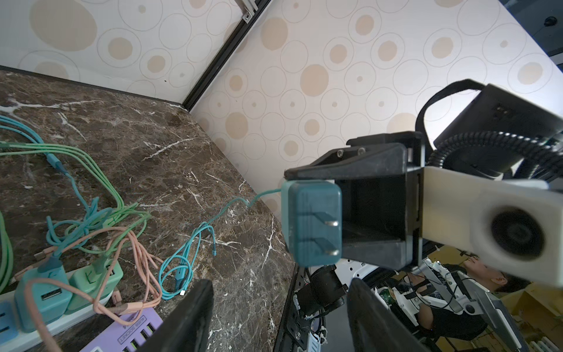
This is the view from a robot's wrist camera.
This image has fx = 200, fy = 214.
Operator: Which edge of the image, right or left, is the gripper closer to than the white power strip located at (85, 313) is?
Robot: right
Operator: If the camera pans left, will the white power strip located at (85, 313) drift toward the middle of the frame?
Robot: yes
